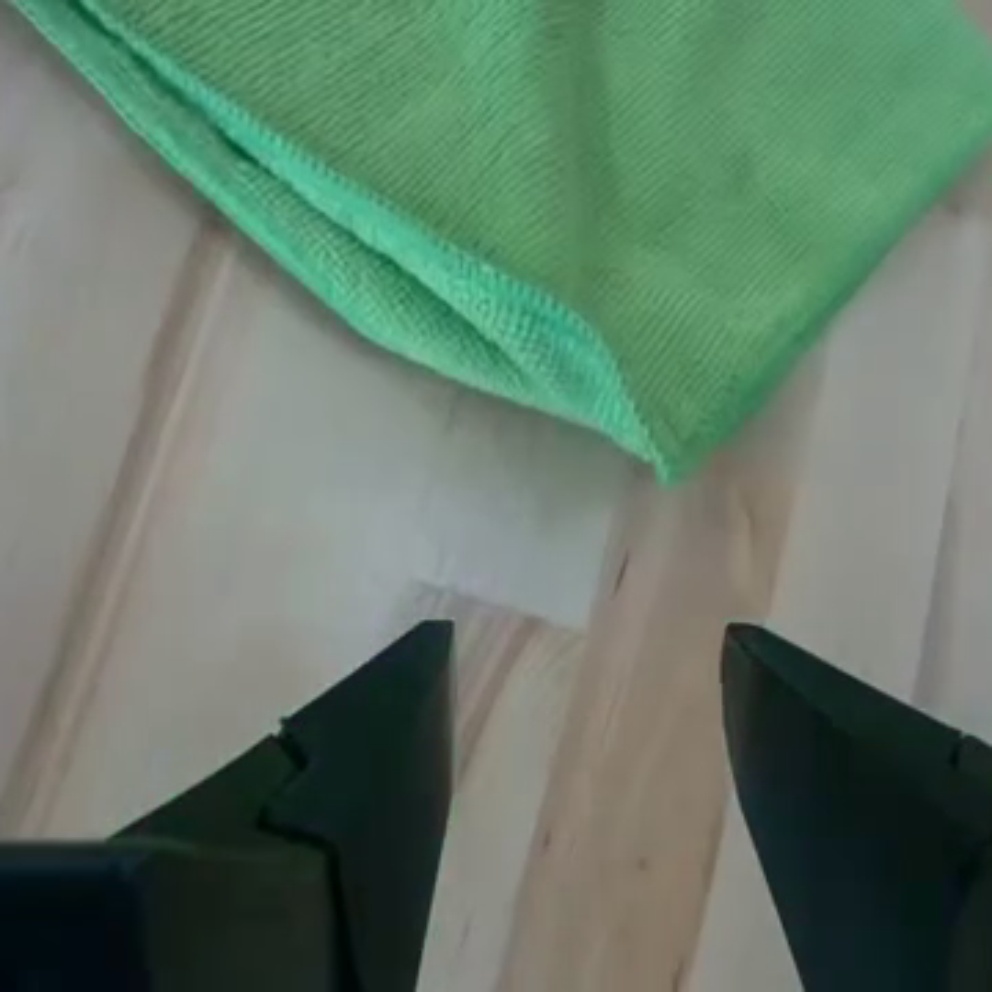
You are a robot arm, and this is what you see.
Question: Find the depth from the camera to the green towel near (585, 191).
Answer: 20.4cm.

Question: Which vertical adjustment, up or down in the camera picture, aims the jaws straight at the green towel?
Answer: Up.

